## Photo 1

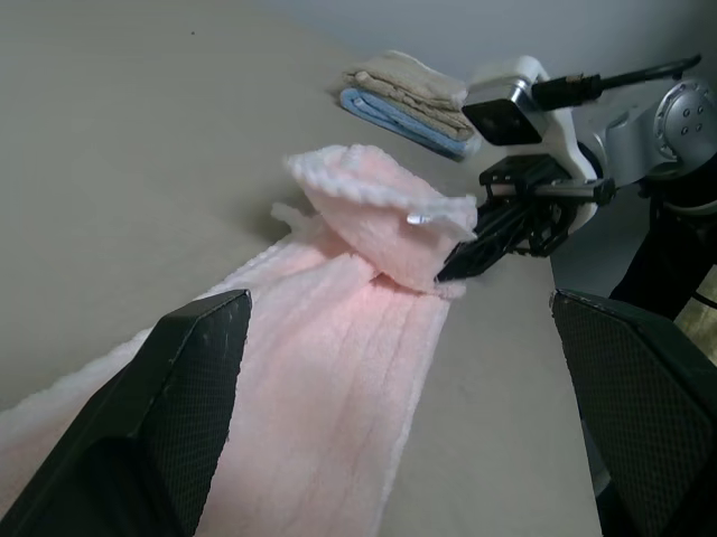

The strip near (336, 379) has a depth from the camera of 19.6 cm.
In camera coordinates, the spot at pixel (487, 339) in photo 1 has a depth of 26.4 cm.
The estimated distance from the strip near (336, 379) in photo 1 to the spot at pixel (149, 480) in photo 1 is 13.9 cm.
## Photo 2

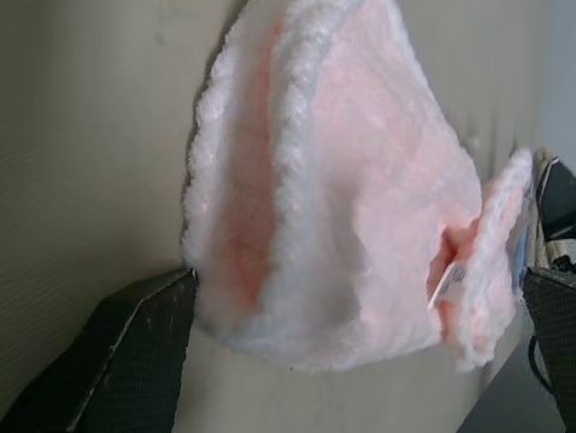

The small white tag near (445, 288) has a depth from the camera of 19.0 cm.
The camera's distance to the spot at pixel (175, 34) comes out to 9.5 cm.
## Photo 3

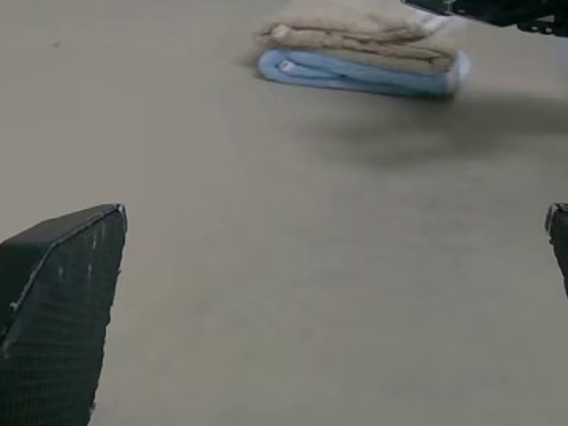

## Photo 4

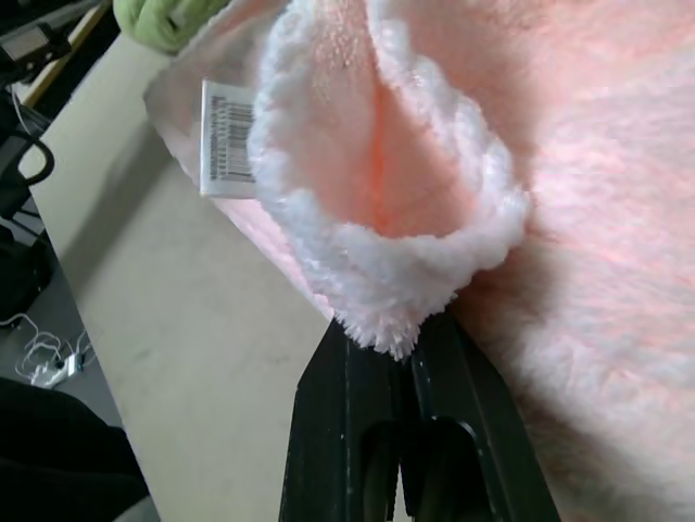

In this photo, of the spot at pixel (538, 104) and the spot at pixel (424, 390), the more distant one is the spot at pixel (538, 104).
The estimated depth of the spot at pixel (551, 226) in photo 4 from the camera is 7.7 cm.
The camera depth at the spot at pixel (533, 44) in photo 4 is 9.3 cm.
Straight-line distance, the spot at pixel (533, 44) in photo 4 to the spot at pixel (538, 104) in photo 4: 1.8 cm.
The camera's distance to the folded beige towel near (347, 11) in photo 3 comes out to 50.1 cm.
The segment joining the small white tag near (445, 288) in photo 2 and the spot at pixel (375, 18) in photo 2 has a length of 10.9 cm.
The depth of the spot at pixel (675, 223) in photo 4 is 6.7 cm.
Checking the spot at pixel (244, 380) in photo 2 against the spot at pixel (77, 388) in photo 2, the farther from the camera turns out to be the spot at pixel (244, 380) in photo 2.
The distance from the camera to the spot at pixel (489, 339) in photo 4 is 7.5 cm.
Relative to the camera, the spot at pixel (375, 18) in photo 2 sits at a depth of 13.0 cm.
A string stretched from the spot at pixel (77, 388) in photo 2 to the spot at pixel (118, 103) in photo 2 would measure 4.9 cm.
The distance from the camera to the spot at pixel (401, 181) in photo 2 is 15.0 cm.
